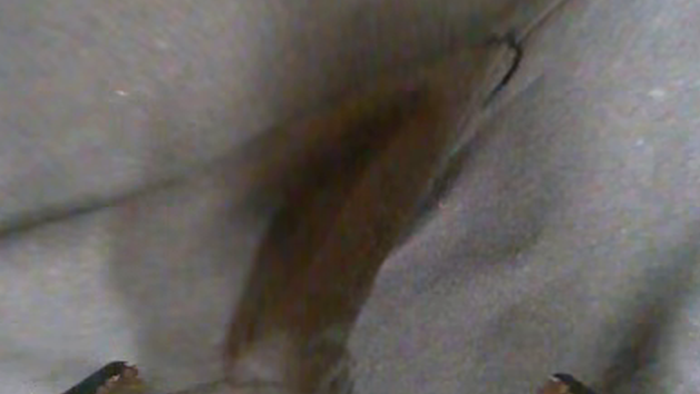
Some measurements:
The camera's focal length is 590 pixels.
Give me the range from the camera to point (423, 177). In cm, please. 12.4 cm
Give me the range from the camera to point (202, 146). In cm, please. 13.6 cm
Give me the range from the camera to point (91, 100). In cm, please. 13.8 cm
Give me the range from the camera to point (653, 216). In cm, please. 12.9 cm
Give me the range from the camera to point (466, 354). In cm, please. 14.1 cm
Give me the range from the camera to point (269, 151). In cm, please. 13.3 cm
